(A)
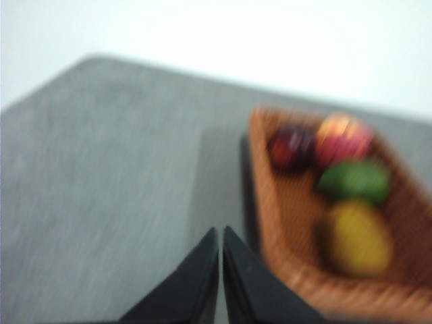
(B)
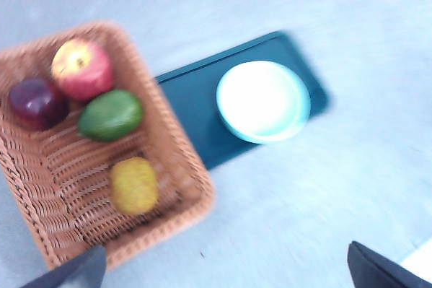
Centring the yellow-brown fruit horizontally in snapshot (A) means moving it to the left.
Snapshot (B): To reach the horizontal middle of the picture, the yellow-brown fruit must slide right.
